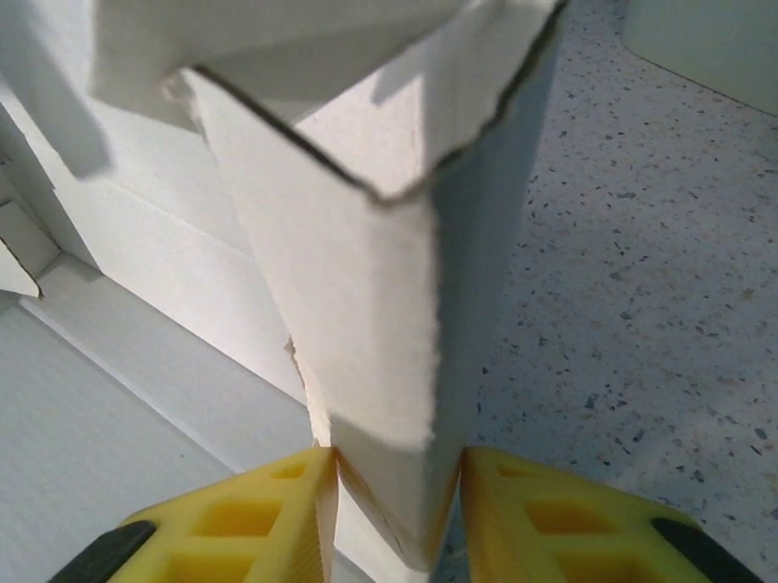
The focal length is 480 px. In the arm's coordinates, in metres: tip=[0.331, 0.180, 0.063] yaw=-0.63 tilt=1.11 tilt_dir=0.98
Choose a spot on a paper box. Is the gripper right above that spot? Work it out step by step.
Paper box: at (325, 233)
Where the gripper would land: (397, 473)
Offset right in the picture ≈ -0.002 m
Offset up in the picture ≈ 0.006 m
Picture right, in the arm's axes = (cos(yaw), sin(yaw)) = (cos(-0.63), sin(-0.63)) = (0.808, -0.589)
Picture up, in the arm's axes = (-sin(yaw), cos(yaw)) = (0.589, 0.808)
Move = offset right × picture right + offset up × picture up = -0.002 × (0.808, -0.589) + 0.006 × (0.589, 0.808) = (0.002, 0.006) m
Target = tip + move = (0.331, 0.180) + (0.002, 0.006) = (0.333, 0.186) m
Distance to move = √(0.002² + 0.006²) = 0.006 m
Lined up (within 0.02 m)? 0.006 < 0.02, so yes
